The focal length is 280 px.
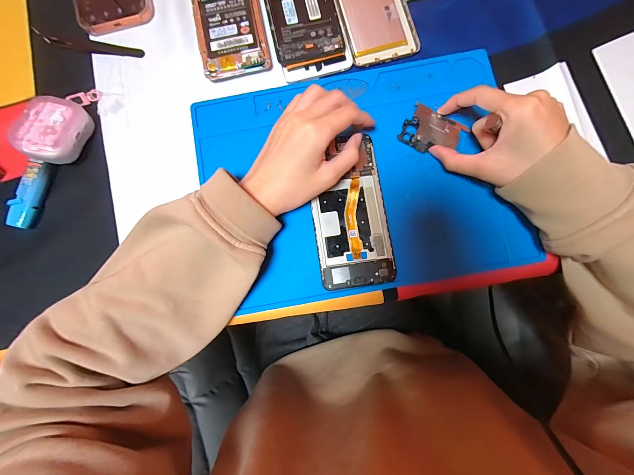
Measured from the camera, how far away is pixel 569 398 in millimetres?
318

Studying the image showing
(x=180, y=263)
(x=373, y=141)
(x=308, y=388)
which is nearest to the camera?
(x=180, y=263)

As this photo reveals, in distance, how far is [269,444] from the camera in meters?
0.254

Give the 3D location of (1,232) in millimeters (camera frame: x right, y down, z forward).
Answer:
(-322, -5, 284)

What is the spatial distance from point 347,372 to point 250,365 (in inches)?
9.88

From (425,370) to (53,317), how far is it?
15.86 inches

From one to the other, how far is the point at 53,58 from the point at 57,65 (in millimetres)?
10

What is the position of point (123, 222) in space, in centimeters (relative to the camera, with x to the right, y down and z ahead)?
(-20.1, -1.6, 29.0)

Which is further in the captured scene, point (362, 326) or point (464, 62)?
point (362, 326)

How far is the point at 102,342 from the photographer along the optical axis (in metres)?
0.214

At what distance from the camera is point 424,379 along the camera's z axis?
35.7 cm

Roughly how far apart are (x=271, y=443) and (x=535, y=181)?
32.4 centimetres

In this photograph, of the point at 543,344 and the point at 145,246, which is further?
the point at 543,344

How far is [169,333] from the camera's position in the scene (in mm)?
239

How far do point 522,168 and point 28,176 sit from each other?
0.465 m

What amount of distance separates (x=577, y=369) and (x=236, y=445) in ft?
1.324

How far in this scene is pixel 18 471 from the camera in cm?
16.7

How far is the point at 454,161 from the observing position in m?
0.261

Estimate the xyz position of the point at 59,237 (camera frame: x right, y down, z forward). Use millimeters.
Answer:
(-266, 0, 288)

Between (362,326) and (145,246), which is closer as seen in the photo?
(145,246)

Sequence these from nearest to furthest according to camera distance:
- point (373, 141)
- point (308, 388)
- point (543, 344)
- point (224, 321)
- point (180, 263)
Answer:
point (180, 263)
point (224, 321)
point (373, 141)
point (308, 388)
point (543, 344)

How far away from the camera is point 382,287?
26.7 centimetres

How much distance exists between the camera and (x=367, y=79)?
11.67 inches
